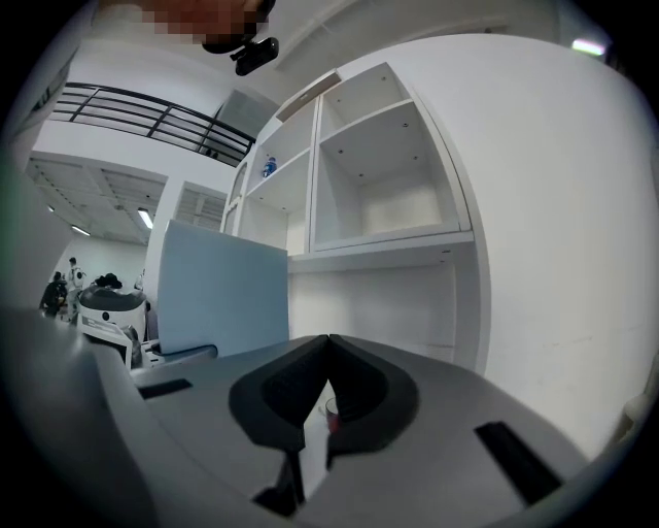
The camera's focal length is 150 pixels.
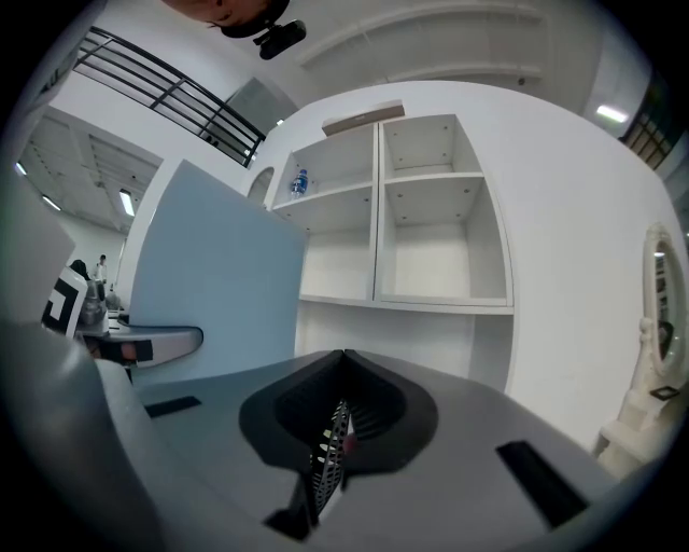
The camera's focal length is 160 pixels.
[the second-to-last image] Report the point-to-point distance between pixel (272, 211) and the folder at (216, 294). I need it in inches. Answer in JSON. {"answer_in": 22.9}
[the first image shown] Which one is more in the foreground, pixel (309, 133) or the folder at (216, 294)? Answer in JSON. {"answer": "folder at (216, 294)"}
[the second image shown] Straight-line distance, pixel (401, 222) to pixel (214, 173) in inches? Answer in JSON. {"answer_in": 85.9}
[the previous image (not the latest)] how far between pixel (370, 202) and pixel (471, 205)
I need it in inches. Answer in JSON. {"answer_in": 15.1}
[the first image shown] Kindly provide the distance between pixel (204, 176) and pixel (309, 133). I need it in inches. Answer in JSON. {"answer_in": 74.8}
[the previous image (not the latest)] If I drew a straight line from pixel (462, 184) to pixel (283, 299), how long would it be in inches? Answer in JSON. {"answer_in": 14.5}
